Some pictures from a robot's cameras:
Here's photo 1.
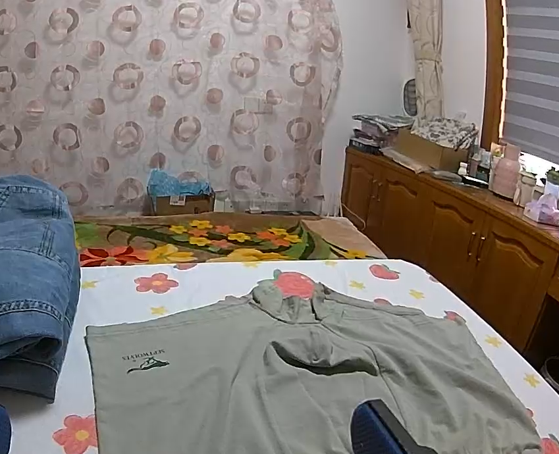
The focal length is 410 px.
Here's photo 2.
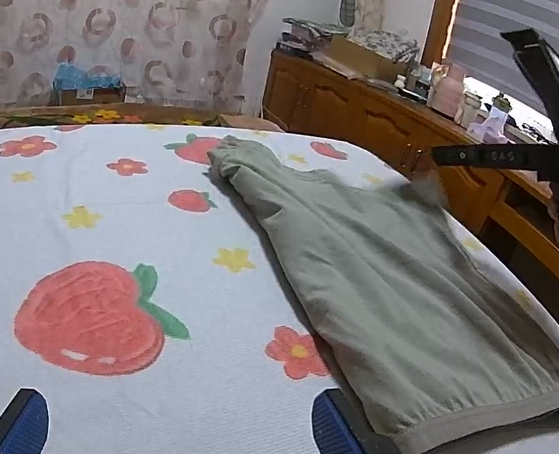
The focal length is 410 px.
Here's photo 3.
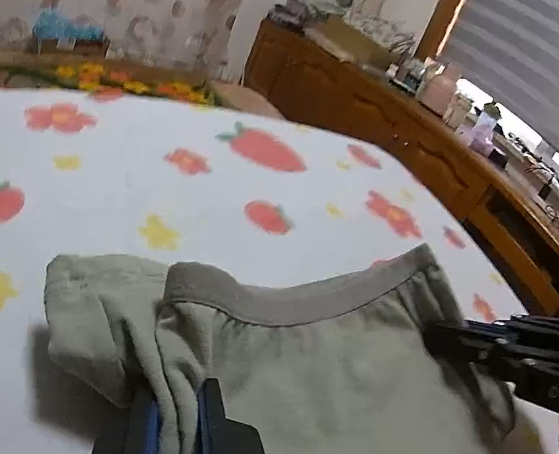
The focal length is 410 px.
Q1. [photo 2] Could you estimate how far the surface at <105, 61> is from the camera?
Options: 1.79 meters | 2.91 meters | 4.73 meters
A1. 1.79 meters

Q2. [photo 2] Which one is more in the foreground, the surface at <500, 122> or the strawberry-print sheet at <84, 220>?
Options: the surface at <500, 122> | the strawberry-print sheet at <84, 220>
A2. the strawberry-print sheet at <84, 220>

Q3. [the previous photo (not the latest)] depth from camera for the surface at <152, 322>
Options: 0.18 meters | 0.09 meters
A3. 0.18 meters

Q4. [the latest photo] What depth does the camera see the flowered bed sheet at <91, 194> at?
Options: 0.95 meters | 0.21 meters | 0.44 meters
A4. 0.21 meters

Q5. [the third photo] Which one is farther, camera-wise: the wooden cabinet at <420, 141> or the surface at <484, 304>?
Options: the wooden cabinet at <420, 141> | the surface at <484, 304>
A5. the wooden cabinet at <420, 141>

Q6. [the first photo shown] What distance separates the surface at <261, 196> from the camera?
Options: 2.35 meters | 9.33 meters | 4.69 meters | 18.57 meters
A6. 2.35 meters

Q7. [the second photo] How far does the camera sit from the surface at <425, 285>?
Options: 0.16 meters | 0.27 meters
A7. 0.27 meters

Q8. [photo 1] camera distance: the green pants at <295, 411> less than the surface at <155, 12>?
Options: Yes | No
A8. Yes

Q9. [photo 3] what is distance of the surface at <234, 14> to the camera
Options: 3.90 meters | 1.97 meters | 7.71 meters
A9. 1.97 meters

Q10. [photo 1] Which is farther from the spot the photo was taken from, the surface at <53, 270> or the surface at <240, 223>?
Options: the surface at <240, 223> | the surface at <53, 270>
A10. the surface at <240, 223>

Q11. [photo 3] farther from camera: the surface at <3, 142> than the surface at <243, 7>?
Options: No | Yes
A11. No

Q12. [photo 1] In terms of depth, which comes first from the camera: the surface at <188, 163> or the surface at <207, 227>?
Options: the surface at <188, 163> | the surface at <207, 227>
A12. the surface at <207, 227>

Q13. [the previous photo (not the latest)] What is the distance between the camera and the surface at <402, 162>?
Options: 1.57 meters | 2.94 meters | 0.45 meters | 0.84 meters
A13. 1.57 meters

